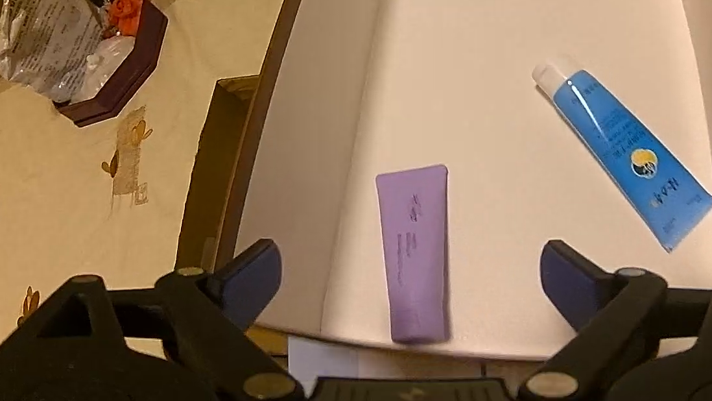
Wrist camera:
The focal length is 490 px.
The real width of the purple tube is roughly 1.5 in.
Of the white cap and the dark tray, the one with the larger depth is the dark tray.
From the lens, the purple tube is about 10.7 in away.
